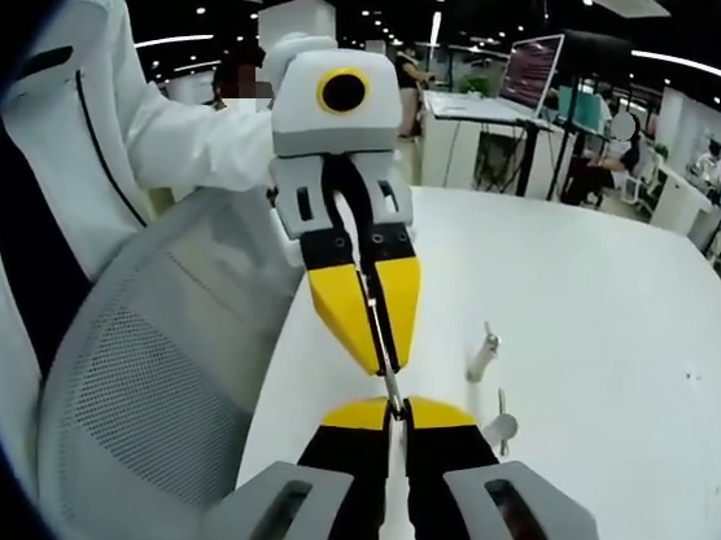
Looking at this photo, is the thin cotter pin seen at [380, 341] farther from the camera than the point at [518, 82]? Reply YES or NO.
NO.
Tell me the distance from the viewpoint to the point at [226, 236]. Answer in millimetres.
306
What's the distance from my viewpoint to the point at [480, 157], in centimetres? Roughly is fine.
187
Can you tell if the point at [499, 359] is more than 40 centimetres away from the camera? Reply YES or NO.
NO.
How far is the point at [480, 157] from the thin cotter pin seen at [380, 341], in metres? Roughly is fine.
2.18
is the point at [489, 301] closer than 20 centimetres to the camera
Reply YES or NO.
NO.
